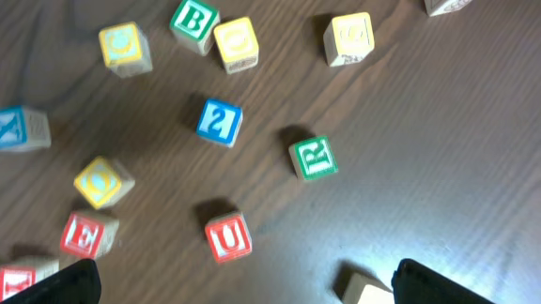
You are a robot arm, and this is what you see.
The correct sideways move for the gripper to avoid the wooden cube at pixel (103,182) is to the right.
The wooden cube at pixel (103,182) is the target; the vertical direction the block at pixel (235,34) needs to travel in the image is down.
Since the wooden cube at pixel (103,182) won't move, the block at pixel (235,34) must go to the left in the image to meet it.
